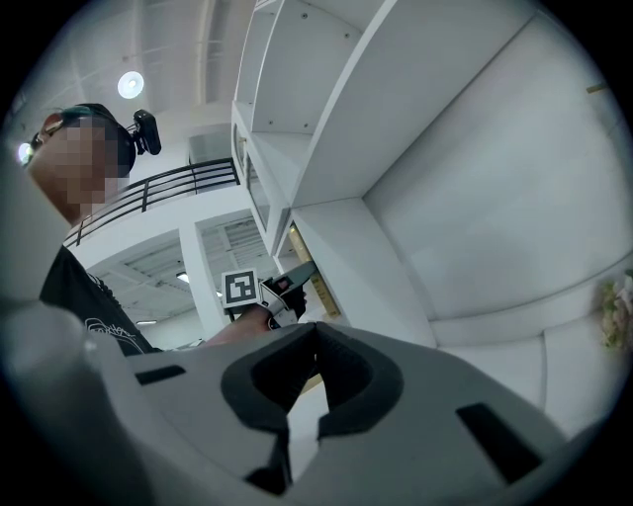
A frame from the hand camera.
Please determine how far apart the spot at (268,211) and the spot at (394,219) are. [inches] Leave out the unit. 14.2
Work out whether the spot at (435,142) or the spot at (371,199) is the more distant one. spot at (371,199)
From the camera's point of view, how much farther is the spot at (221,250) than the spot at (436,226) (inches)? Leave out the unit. 86.9
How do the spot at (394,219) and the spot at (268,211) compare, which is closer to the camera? spot at (394,219)
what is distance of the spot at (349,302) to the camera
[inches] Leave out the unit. 10.7
